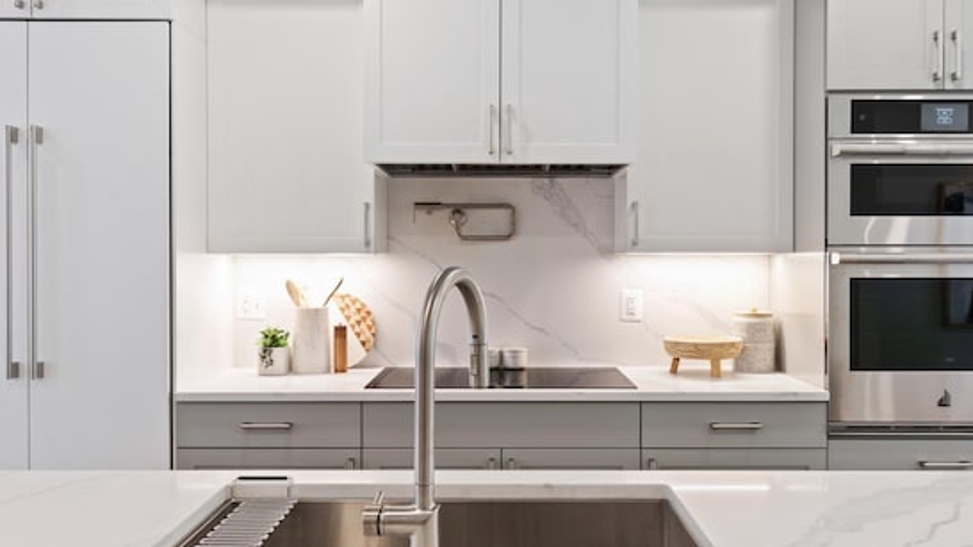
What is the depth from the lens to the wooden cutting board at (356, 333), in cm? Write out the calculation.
Edges: (340, 291), (361, 363)
Physical size parallel to the image plane ≈ 27.9 cm
Apparent size = √((361 − 340)² + (363 − 291)²) = 75 px
Focal length ≈ 830 px
Distance from the camera = focal length × physical size ÷ apparent size = 830 × 27.9 ÷ 75 = 308.8 cm
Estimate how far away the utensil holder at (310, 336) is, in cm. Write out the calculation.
Edges: (310, 306), (310, 374)
Physical size parallel to the image plane ≈ 24.2 cm
Apparent size = 374 − 306 = 68 px
Distance from the camera = focal length × physical size ÷ apparent size = 830 × 24.2 ÷ 68 = 295.4 cm
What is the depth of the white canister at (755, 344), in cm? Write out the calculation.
Edges: (754, 308), (755, 373)
Physical size parallel to the image plane ≈ 23.6 cm
Apparent size = √((755 − 754)² + (373 − 308)²) = 65 px
Distance from the camera = focal length × physical size ÷ apparent size = 830 × 23.6 ÷ 65 = 301.4 cm
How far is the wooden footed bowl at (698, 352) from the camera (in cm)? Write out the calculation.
Edges: (663, 347), (743, 346)
Physical size parallel to the image plane ≈ 27.2 cm
Apparent size = √((743 − 663)² + (347 − 346)²) = 80 px
Distance from the camera = focal length × physical size ÷ apparent size = 830 × 27.2 ÷ 80 = 282.2 cm
